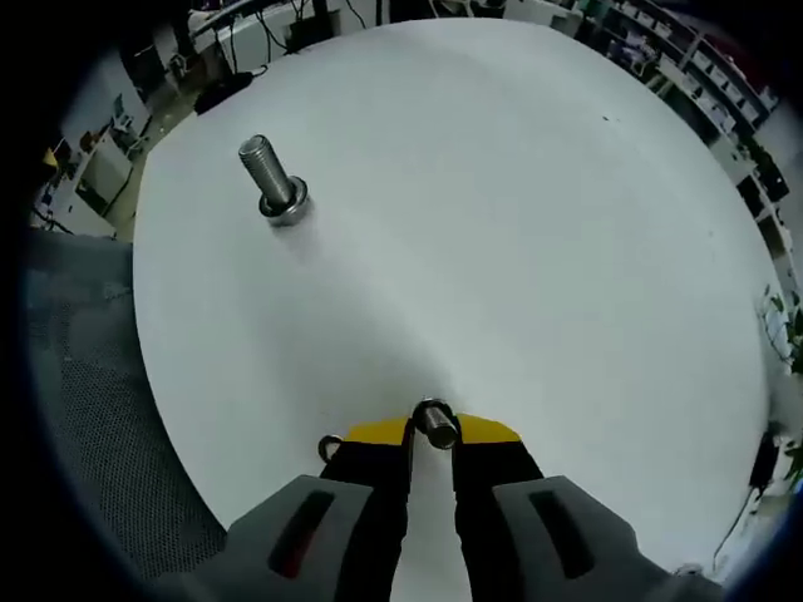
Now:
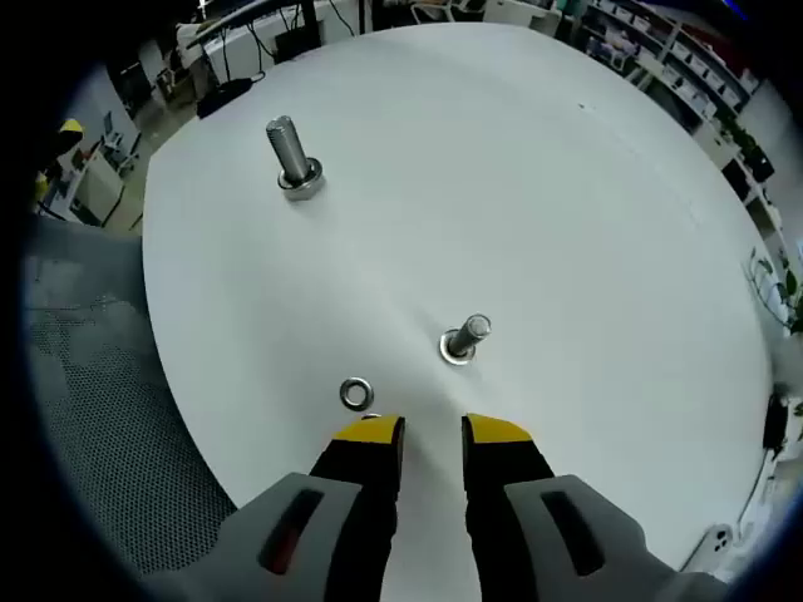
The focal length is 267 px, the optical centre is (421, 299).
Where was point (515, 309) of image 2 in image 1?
[508, 370]
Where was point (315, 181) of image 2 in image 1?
[299, 205]
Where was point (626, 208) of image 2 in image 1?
[645, 246]
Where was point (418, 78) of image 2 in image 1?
[428, 78]
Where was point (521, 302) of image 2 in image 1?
[516, 363]
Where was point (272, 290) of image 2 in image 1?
[253, 329]
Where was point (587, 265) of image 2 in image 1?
[596, 317]
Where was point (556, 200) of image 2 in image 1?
[570, 236]
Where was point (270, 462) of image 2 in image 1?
[254, 494]
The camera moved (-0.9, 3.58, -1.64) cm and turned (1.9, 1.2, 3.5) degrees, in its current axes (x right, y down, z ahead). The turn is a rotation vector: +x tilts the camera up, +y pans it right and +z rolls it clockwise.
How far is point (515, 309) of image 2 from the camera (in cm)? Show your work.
In image 1: (508, 370)
Lens distortion: small
Corrected for the turn = (508, 370) rotated by (-1.9, -1.2, -3.5) degrees = (507, 374)
Shift in y = 374 − 309 = 65 px
Pixels from centre = 374 − 299 = 75 px
Depth = (focal length × move down − pixels from centre × move ahead) / shift = (267 × 3.58 − 75 × (-1.64)) / 65 = (955.86 − (-123)) / 65 = 1078.86 / 65 = 16.6 cm
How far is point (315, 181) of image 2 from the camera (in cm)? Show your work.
In image 1: (299, 205)
Lens distortion: too large to triangulate
Depth by eye ≈ 17.2 cm
